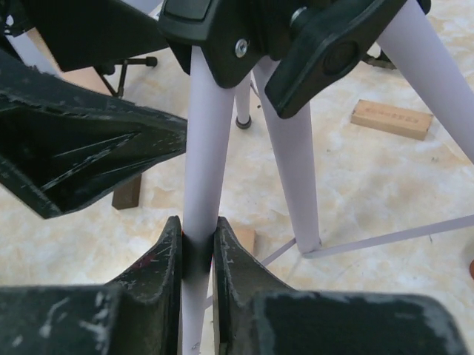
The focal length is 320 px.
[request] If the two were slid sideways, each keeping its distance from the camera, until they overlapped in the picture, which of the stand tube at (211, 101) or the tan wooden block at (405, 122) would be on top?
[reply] the stand tube
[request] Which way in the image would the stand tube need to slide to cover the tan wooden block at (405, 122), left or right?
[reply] right
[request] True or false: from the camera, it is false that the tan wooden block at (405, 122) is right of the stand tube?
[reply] false
